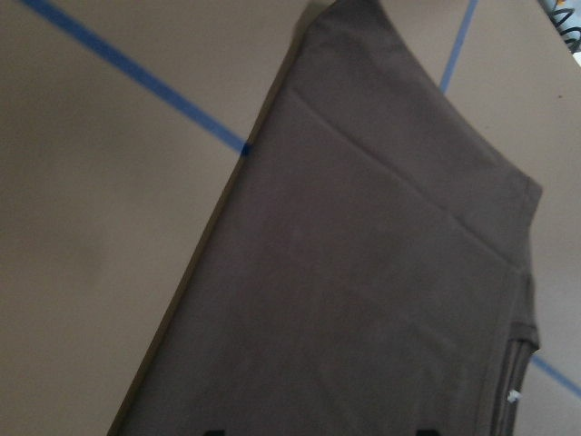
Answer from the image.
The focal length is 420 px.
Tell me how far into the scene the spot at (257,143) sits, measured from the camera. About 26.8 centimeters.
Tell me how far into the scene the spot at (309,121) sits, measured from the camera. About 28.5 centimeters.
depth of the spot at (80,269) About 21.7 centimeters.
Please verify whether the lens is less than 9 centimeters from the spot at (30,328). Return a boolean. False
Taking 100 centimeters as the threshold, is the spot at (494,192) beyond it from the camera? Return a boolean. False
